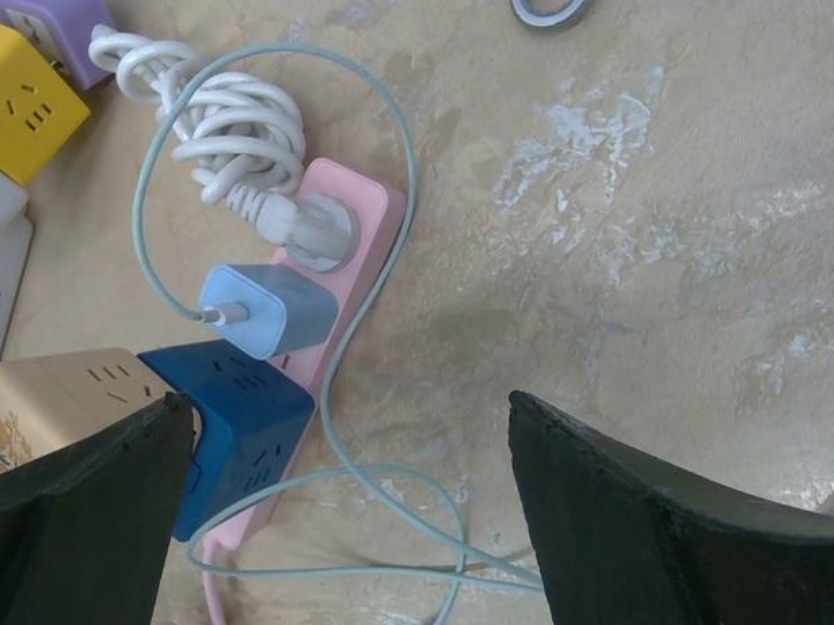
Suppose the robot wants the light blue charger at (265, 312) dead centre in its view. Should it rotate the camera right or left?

left

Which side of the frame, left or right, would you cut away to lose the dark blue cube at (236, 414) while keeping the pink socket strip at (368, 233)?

left

